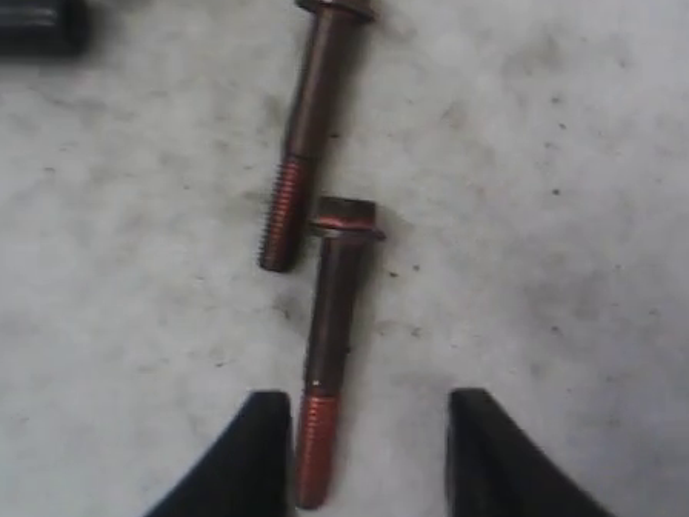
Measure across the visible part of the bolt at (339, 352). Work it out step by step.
Actual size ≈ 6.5 cm
Opposite edges: (331, 471), (350, 200)
Apparent size = sqrt((350 - 331)^2 + (471 - 200)^2) = 272 px
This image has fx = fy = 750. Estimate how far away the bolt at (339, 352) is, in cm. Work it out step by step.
Depth = focal length * actual size / apparent size = 750 * 6.5 / 272 = 17.9 cm
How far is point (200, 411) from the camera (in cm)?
18.9
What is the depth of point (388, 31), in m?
0.188
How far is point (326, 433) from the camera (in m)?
0.177
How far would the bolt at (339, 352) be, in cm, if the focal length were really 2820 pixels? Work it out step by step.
Depth = focal length * actual size / apparent size = 2820 * 6.5 / 272 = 67.4 cm
